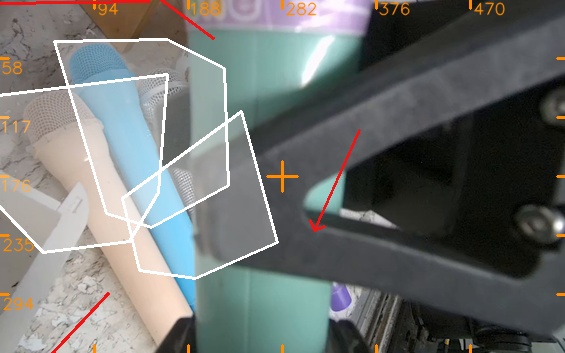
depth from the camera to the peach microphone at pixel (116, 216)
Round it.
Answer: 22 centimeters
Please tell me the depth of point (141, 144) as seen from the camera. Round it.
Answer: 24 centimeters
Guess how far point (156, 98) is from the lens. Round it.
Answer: 26 centimeters
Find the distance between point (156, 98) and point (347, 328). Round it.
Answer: 23 centimeters
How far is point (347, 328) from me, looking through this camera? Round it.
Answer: 9 centimeters
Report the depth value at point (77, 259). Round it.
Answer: 24 centimeters
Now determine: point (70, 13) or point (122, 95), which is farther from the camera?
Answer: point (70, 13)
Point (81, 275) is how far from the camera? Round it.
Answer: 24 centimeters
